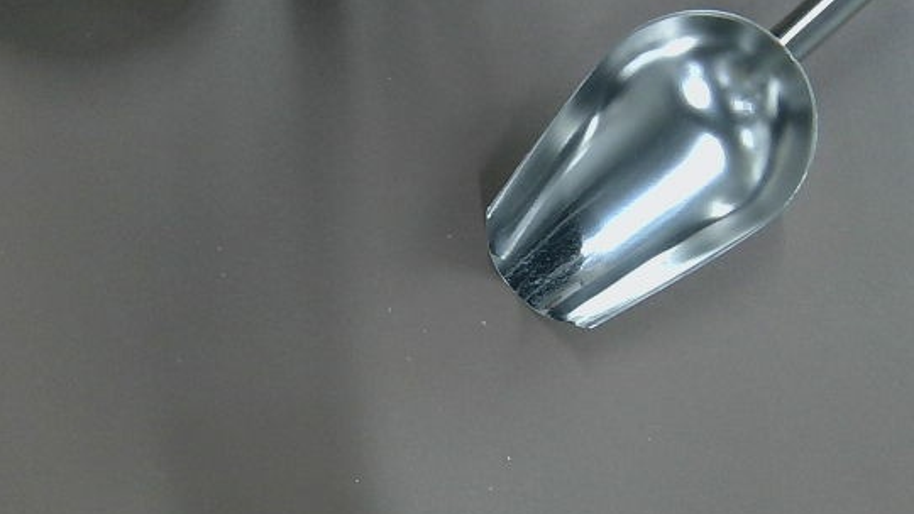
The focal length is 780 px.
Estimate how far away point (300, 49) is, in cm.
35.8
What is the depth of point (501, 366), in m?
0.36
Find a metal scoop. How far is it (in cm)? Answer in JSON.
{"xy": [662, 168], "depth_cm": 33.3}
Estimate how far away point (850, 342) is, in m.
0.36
